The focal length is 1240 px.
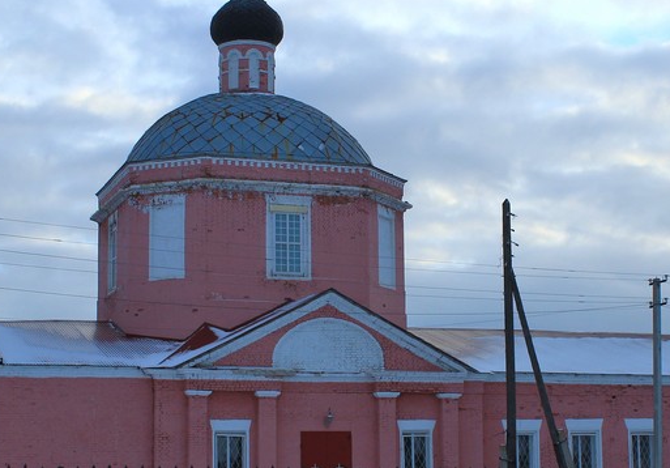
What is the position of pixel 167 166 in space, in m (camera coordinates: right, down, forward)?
(-3.35, -1.35, 25.10)

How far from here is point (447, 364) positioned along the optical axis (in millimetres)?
22820

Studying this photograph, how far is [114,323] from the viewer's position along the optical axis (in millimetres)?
26018

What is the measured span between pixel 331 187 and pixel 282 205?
1.05 meters

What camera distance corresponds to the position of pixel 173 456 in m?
21.4

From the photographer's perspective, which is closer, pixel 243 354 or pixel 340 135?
pixel 243 354

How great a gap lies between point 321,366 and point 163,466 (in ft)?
10.8

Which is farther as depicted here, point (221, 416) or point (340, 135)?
point (340, 135)

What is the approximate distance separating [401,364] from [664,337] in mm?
8715

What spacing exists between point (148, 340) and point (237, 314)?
5.94 feet

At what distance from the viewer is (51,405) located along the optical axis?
21360 millimetres

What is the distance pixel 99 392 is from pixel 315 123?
7.89 meters

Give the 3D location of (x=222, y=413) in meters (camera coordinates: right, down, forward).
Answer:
(-1.98, 3.16, 21.85)

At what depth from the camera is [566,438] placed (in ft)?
72.7

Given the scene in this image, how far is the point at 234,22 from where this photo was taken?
2803 centimetres

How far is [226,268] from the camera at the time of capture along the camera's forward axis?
80.9ft

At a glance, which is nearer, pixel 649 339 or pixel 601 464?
pixel 601 464

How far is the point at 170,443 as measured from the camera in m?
21.5

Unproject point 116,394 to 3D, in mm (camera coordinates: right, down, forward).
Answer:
(-3804, 2793, 21710)

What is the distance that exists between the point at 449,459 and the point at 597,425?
3.55 metres

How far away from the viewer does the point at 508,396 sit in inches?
830
